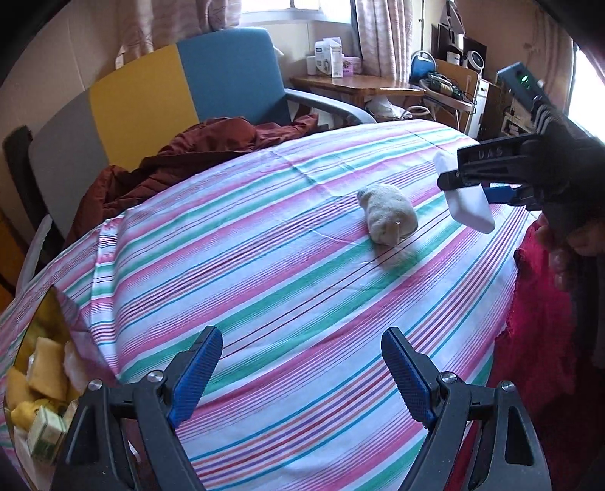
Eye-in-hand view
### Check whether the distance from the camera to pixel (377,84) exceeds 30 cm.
Yes

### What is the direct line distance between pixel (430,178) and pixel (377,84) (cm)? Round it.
83 cm

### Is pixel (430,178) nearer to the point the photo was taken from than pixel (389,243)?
No

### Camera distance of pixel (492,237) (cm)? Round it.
23 cm

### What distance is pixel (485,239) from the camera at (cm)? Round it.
23 cm

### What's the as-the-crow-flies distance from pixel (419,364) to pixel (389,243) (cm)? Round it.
17 cm

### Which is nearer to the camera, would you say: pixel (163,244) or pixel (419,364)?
Pixel (419,364)

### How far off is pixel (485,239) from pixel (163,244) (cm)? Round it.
42 cm

